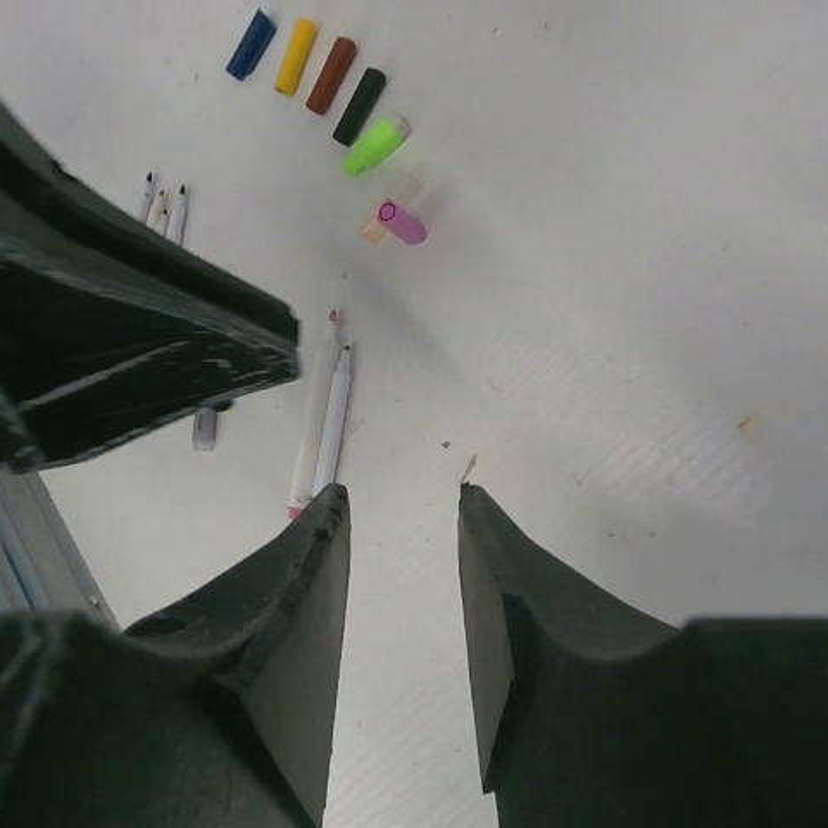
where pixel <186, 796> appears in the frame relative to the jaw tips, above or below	below
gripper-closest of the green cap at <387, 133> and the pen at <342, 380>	pen
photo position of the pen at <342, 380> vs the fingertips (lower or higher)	higher
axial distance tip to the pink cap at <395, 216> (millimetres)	193
